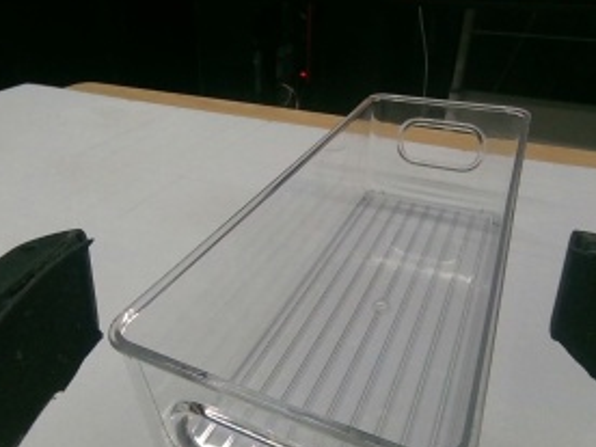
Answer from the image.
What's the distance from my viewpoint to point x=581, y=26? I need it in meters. 1.467 meters
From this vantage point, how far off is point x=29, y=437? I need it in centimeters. 18.2 centimeters
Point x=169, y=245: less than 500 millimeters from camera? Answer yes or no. yes
